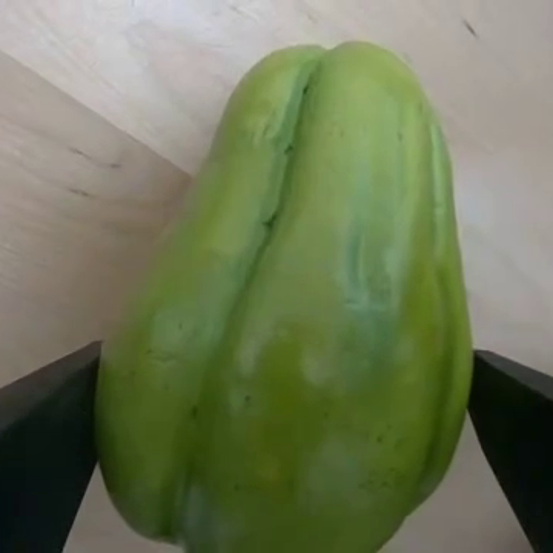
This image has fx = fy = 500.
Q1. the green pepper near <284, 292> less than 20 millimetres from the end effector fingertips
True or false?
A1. False

